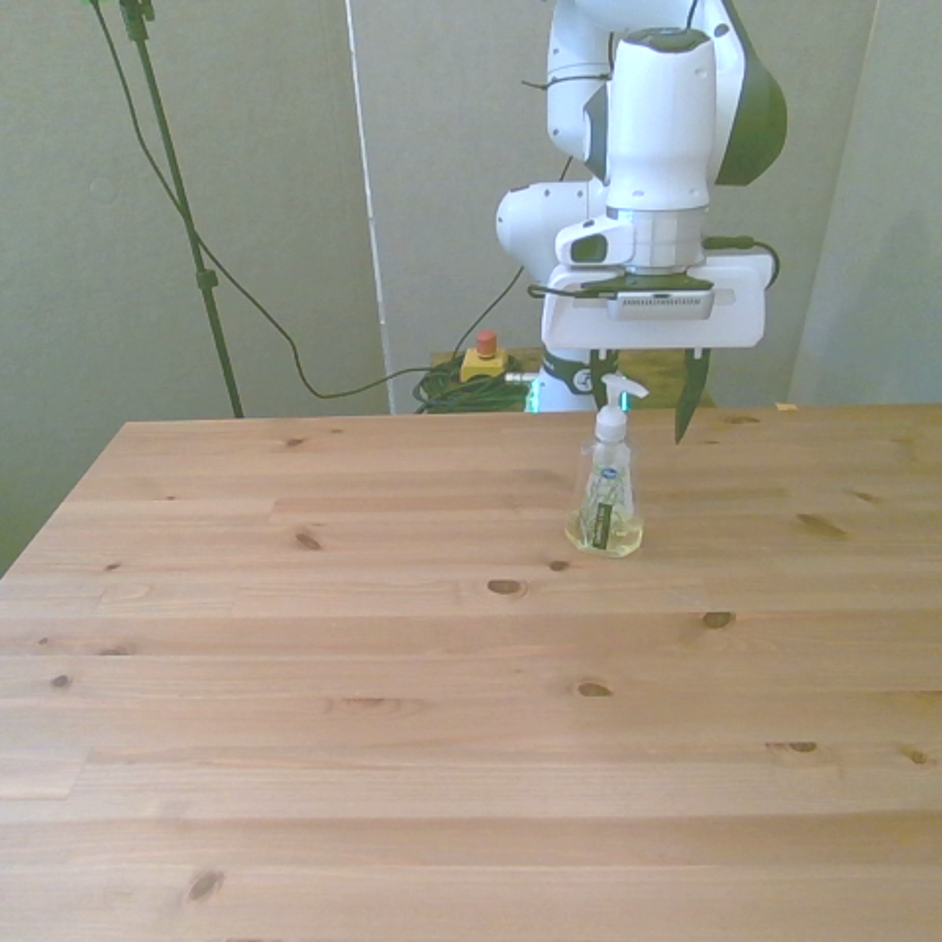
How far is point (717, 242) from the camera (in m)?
0.665
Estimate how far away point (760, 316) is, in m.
0.676
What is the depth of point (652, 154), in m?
0.604
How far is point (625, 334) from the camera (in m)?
0.696
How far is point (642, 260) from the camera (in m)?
0.643
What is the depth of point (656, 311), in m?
0.684
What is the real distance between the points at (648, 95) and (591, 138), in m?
0.086
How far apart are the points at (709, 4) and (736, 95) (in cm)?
13.6
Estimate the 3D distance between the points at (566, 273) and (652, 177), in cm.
10.4
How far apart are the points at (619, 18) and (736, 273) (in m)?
0.331
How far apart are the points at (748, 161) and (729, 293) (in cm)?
12.3
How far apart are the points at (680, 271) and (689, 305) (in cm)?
3.3
